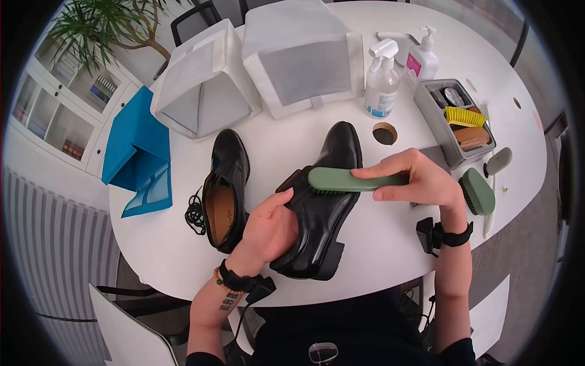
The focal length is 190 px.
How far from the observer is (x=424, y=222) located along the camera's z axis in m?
0.232

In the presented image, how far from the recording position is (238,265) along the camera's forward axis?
282 millimetres

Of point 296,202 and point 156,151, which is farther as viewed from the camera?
point 156,151

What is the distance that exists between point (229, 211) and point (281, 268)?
6.64 inches

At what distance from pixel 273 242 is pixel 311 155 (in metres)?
0.206

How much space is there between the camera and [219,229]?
13.89 inches

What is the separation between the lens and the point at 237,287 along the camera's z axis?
0.287 m

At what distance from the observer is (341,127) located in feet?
1.084

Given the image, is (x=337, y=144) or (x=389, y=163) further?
(x=337, y=144)

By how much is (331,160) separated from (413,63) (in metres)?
0.345

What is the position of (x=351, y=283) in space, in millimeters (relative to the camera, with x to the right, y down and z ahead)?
(119, 198, 298)

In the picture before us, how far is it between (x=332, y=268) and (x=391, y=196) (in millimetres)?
145

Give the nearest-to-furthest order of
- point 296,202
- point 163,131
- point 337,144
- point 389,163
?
point 389,163
point 296,202
point 337,144
point 163,131

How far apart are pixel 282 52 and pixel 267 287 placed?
16.28 inches

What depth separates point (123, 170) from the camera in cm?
50.7

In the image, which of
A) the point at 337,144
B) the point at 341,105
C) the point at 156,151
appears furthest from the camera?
the point at 156,151

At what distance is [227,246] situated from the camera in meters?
0.302

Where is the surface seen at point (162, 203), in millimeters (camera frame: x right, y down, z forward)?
(-371, 75, 459)

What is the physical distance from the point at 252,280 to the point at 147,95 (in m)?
0.656

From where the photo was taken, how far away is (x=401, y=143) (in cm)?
35.6

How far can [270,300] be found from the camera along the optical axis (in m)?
0.326

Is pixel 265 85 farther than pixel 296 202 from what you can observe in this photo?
Yes

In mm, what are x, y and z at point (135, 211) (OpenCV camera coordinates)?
(-481, 104, 437)
